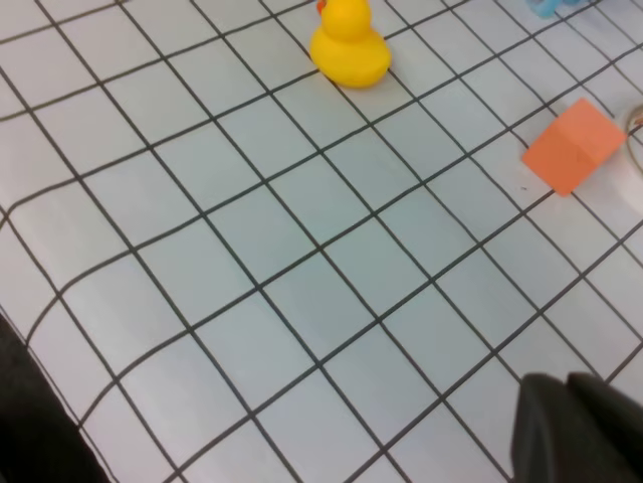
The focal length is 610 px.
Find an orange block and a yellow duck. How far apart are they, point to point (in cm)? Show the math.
Orange block: pixel (579, 141), depth ~ 35.0 cm
Yellow duck: pixel (349, 50), depth ~ 35.9 cm
Gap in the image plane ~ 14.1 cm
Depth gap = 35.9 - 35.0 = 0.9 cm
Total distance = sqrt(gap in the image plane**2 + depth gap**2) = sqrt(14.1**2 + 0.9**2) = 14.1 cm
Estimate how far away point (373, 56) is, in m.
0.364
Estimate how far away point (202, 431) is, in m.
0.263
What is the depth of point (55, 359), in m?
0.269
